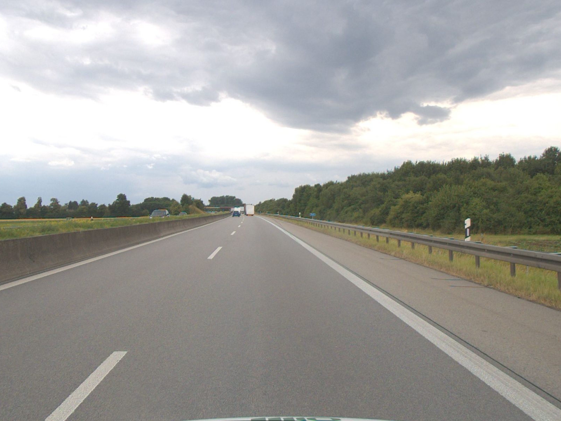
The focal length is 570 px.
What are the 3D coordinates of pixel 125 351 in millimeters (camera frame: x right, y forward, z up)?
(-1721, 6240, -1482)

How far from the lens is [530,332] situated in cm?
735

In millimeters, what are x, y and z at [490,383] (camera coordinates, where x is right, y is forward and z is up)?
(1876, 5127, -1479)

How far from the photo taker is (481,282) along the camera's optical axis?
12.5 m

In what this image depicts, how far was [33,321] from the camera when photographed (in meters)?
7.96

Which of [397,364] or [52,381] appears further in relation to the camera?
[397,364]

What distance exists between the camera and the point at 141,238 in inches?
1066

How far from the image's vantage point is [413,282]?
12.6 meters

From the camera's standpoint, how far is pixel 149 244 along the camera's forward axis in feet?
86.0

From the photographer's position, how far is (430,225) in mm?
80100

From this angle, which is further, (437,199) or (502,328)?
(437,199)

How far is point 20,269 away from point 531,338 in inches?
428

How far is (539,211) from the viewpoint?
6726cm

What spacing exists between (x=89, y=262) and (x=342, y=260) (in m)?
7.73

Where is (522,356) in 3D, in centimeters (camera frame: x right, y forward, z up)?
(256, 608, -148)

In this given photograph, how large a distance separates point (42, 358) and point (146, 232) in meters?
23.2

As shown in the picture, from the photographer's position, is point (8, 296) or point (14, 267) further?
point (14, 267)

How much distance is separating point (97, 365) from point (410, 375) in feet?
10.1

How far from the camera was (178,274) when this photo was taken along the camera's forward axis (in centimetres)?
1379

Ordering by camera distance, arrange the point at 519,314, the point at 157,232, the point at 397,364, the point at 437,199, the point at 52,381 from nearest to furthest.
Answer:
the point at 52,381 < the point at 397,364 < the point at 519,314 < the point at 157,232 < the point at 437,199

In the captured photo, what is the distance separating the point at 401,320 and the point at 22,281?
8613 mm

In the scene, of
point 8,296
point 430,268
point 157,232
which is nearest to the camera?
point 8,296

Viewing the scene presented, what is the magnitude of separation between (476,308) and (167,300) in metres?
5.15
